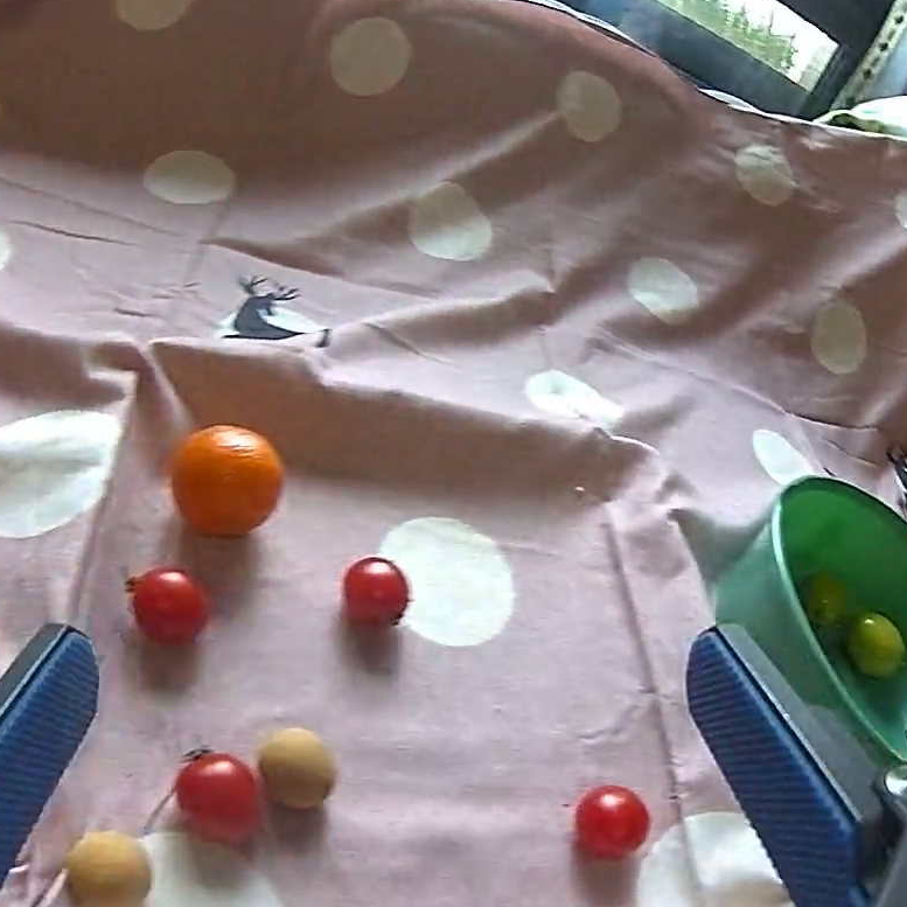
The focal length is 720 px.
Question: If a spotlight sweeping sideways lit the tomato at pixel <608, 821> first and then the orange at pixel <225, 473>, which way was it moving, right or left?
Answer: Left.

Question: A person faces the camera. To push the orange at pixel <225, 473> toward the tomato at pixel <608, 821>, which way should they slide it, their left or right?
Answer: Left.

